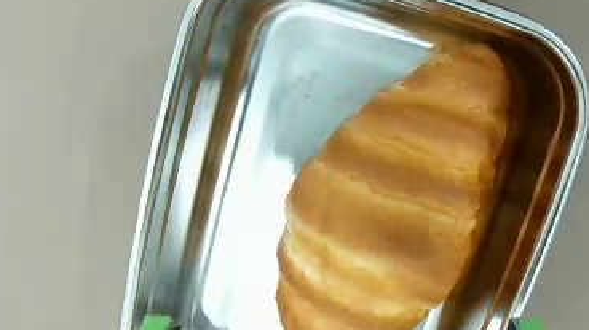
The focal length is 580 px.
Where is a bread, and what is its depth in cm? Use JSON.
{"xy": [390, 206], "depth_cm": 18.4}
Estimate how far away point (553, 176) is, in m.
0.173
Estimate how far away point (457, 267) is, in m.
0.192
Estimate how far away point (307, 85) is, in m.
0.218
